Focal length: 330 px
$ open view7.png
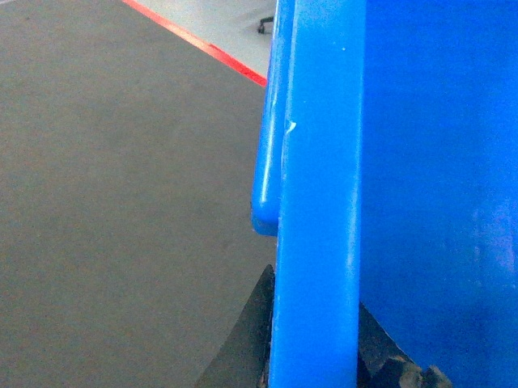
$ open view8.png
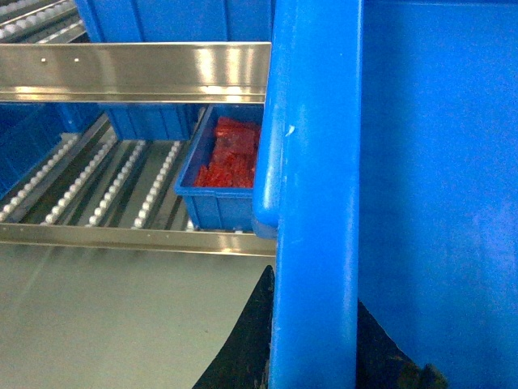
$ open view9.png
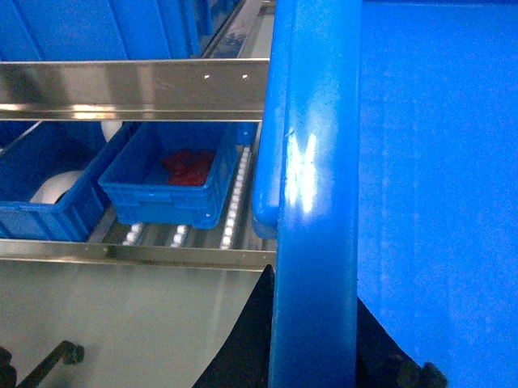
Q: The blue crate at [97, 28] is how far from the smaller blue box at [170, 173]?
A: 0.720 metres
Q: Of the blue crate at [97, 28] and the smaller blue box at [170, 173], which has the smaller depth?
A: The blue crate
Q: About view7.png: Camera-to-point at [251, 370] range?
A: 0.069 metres
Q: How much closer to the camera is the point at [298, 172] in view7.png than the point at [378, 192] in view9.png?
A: 0.161 metres
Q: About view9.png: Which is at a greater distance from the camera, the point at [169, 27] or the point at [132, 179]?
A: The point at [132, 179]
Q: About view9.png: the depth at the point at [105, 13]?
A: 0.433 metres
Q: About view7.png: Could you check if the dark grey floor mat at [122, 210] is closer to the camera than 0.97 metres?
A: Yes
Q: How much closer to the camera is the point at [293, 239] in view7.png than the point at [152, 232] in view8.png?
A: 0.897 metres
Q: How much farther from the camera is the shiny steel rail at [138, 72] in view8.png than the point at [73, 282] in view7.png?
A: 0.203 metres
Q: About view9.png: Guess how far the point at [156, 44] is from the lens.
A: 0.453 metres
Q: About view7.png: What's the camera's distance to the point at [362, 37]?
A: 0.072 metres
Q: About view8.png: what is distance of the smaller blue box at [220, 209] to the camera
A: 0.922 metres
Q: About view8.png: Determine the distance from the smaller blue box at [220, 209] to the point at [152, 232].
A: 0.218 metres
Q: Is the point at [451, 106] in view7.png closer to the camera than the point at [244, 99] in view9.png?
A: Yes
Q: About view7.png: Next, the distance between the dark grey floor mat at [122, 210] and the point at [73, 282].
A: 0.108 metres
